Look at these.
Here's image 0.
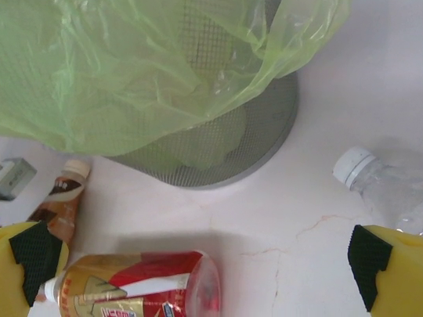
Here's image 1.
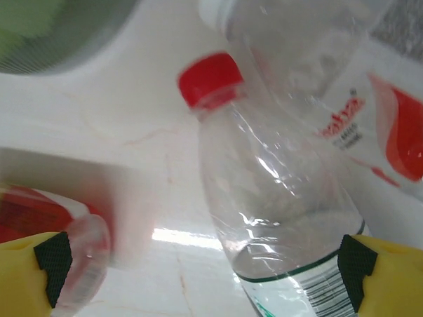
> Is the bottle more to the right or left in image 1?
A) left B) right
B
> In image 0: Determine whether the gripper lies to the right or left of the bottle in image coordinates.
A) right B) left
B
